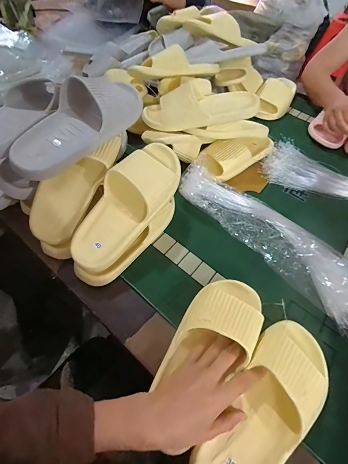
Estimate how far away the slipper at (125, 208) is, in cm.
44.8
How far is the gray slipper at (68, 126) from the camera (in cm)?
45.0
